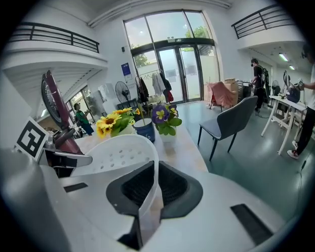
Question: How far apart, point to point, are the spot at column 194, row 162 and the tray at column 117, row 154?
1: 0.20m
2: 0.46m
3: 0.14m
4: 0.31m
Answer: 1

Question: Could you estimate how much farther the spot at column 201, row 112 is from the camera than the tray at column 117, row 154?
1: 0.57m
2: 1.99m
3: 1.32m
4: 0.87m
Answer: 2

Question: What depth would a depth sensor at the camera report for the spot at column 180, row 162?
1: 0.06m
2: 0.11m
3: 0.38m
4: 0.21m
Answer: 4

